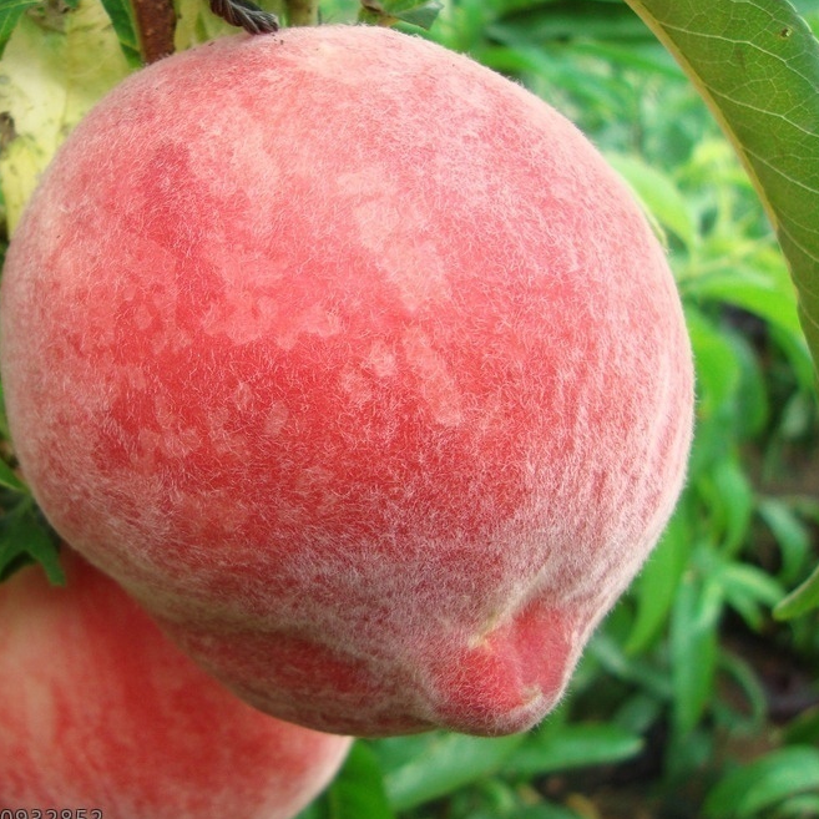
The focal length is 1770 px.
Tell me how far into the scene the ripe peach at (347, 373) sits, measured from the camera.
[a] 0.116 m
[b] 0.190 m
b
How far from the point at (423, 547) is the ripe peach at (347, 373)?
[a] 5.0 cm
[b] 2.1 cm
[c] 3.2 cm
b
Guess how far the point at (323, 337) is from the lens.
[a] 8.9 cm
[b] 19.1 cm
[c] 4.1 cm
b
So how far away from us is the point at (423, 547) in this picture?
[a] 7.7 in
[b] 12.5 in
a
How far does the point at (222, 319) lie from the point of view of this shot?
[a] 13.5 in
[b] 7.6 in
b
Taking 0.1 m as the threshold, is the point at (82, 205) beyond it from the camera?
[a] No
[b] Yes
b
